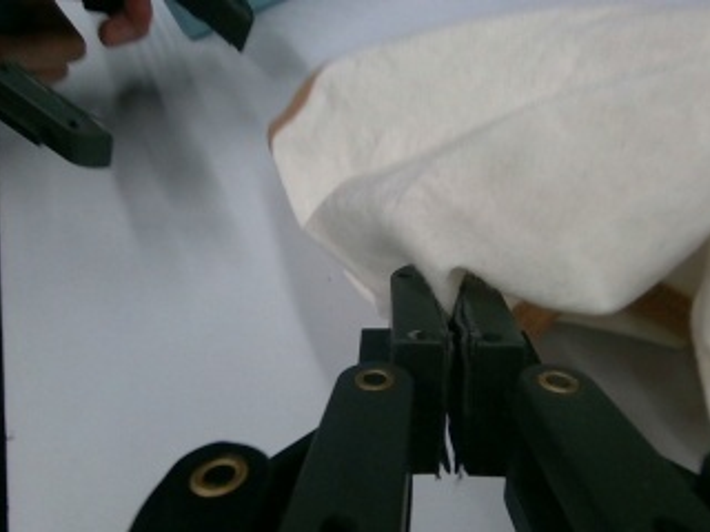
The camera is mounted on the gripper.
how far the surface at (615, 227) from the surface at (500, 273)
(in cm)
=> 2.7 centimeters
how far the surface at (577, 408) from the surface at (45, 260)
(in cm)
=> 24.6 centimeters
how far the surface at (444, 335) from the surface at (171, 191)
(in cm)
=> 19.9 centimeters
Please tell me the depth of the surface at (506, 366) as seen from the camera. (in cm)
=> 7.3 centimeters
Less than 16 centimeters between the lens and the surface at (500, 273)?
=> yep
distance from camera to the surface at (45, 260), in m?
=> 0.235 meters
